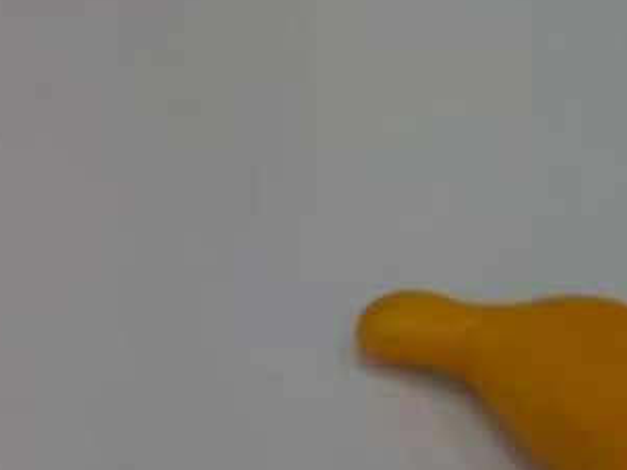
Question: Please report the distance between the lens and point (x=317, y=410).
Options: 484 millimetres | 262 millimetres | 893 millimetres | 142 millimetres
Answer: 262 millimetres

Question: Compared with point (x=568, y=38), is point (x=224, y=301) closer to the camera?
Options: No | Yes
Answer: Yes

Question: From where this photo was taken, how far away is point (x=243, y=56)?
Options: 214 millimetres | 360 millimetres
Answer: 360 millimetres

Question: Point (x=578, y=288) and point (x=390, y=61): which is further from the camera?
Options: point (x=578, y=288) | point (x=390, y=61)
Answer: point (x=390, y=61)

